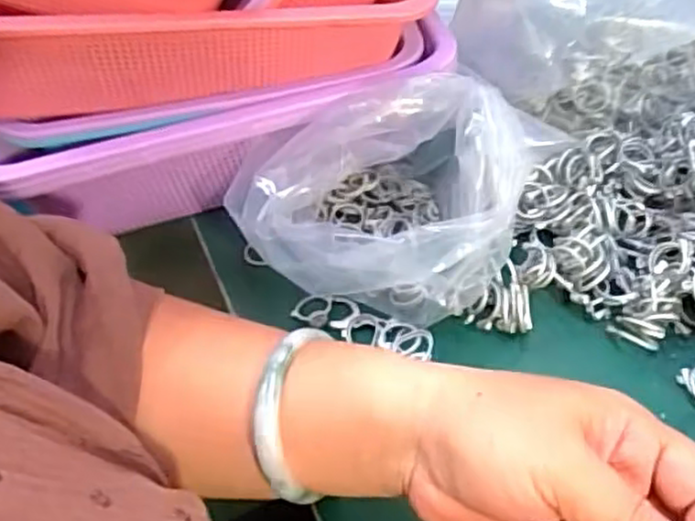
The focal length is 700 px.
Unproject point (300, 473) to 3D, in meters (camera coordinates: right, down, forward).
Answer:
(-0.017, 0.082, 0.286)

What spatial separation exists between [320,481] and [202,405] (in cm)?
5.6

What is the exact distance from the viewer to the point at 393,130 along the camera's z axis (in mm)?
385

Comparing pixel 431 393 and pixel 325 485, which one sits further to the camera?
pixel 325 485

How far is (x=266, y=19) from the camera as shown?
36.3cm

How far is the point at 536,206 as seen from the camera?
411mm

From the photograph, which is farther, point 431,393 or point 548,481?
point 431,393

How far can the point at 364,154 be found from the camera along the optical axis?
0.398 m

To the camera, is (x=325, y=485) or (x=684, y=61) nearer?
(x=325, y=485)

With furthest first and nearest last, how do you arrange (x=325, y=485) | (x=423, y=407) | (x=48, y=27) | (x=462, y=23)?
(x=462, y=23), (x=48, y=27), (x=325, y=485), (x=423, y=407)

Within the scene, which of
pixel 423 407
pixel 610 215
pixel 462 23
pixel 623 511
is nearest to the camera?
pixel 623 511

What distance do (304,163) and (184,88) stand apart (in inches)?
3.31

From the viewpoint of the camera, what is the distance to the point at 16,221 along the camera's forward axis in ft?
0.998

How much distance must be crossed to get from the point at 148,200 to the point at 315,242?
0.412 ft

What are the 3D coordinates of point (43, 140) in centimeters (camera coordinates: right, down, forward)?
(-17.6, -7.1, 41.5)

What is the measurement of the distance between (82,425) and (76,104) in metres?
0.232

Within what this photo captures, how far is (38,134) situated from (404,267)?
0.748ft

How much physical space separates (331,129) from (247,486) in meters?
0.194

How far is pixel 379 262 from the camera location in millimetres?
371

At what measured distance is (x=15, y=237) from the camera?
0.990 ft

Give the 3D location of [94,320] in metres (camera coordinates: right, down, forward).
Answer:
(-0.101, 0.023, 0.293)

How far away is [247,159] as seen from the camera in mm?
429

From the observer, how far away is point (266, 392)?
27.7 cm
